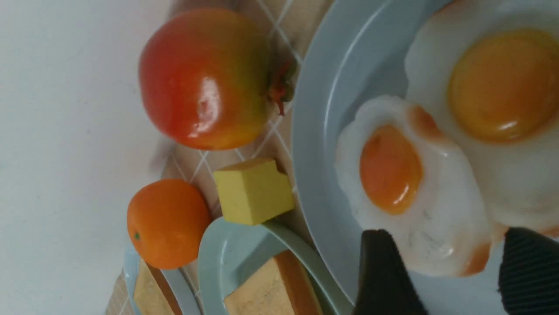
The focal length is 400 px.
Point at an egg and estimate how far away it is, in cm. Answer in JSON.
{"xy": [406, 180], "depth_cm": 16.3}
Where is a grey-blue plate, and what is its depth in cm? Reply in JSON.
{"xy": [352, 71], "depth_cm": 19.4}
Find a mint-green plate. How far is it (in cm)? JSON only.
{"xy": [239, 246], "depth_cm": 32.2}
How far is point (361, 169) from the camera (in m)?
0.182
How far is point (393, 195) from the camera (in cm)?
16.8
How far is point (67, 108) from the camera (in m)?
0.262
